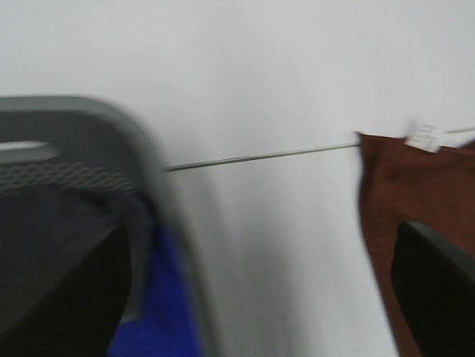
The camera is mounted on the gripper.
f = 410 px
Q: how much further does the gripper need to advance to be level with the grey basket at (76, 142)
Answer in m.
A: 0.120 meters
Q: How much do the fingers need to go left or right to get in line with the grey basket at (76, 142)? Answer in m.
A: left by 0.105 meters
